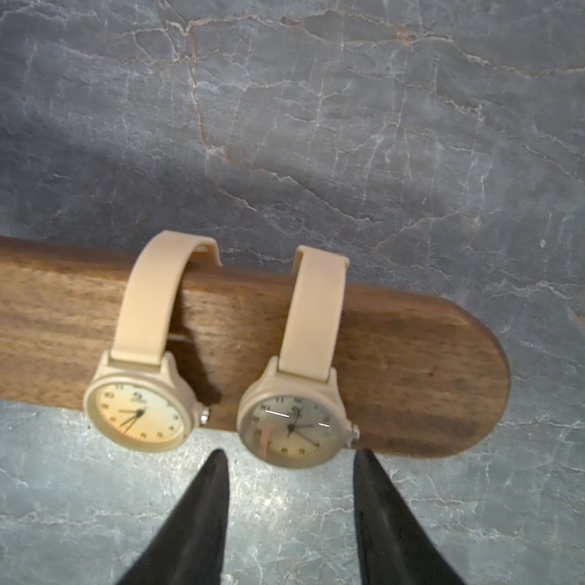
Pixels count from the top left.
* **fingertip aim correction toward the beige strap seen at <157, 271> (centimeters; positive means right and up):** -3.9, 4.9
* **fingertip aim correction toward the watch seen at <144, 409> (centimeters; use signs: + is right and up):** -4.1, 1.7
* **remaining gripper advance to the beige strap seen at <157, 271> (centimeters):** 2.4
